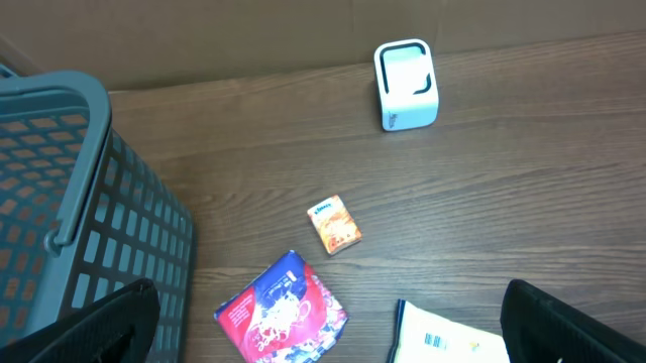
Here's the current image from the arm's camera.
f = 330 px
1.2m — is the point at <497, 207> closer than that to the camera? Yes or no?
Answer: yes
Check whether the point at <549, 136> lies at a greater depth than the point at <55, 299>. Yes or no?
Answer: yes
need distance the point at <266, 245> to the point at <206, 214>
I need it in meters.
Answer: approx. 0.121m
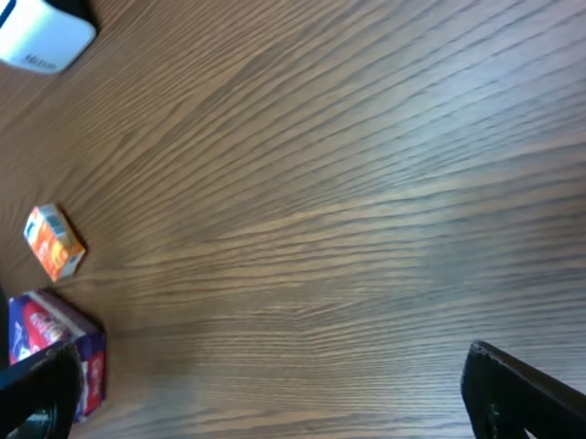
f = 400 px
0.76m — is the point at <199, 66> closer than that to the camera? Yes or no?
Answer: yes
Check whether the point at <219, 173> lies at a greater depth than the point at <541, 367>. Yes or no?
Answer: yes
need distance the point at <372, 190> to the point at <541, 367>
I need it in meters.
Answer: approx. 0.145m
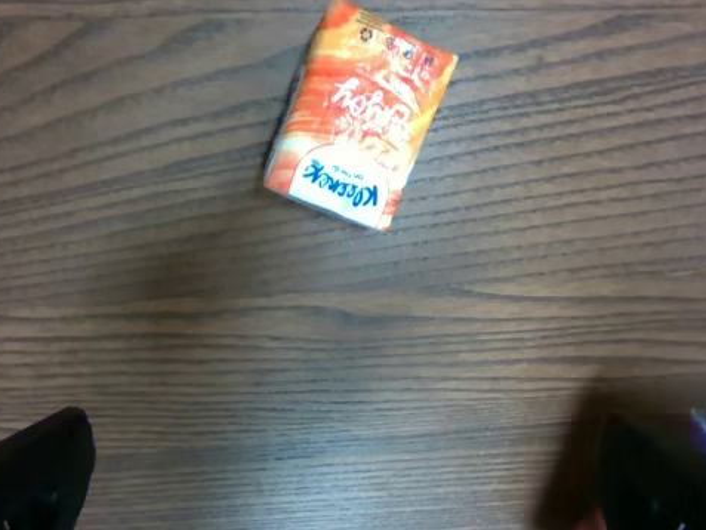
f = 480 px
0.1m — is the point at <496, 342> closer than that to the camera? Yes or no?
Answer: no
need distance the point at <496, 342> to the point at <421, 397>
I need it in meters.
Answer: approx. 0.045m
